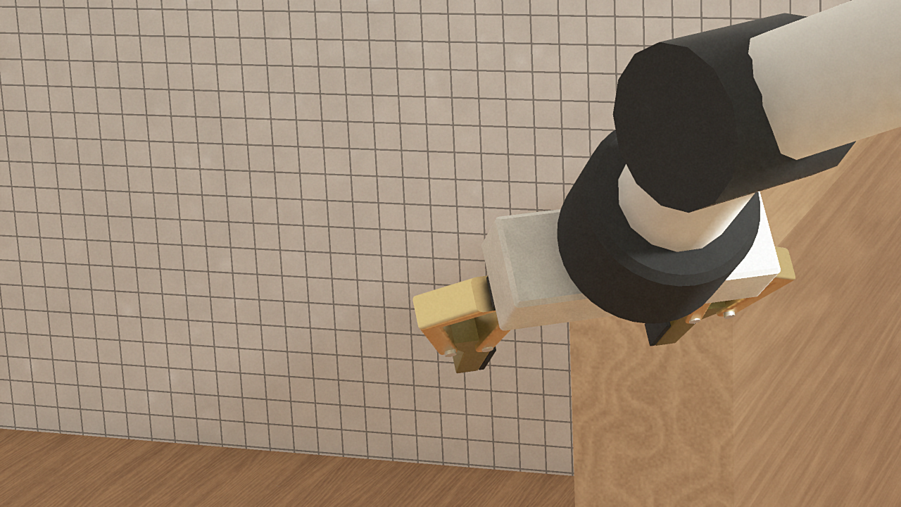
The camera sees the surface at [5, 401] at a depth of 3.1 m.
Of the surface at [445, 80] and the surface at [885, 470], the lower depth value goes to the surface at [885, 470].
Relative to the camera, the surface at [338, 80] sits at a depth of 2.8 m.
Seen from the camera, the surface at [576, 238] lies at a depth of 0.8 m.
